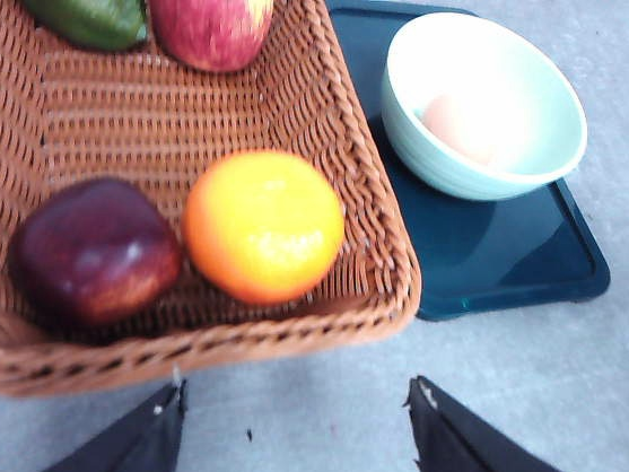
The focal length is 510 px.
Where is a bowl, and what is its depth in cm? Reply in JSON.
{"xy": [443, 53], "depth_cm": 36.7}
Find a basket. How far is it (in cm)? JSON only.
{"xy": [38, 115], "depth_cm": 27.8}
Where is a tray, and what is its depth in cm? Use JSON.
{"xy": [521, 251], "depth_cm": 35.1}
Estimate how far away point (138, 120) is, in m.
0.300
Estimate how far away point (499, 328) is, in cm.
32.0
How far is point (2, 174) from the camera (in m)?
0.231
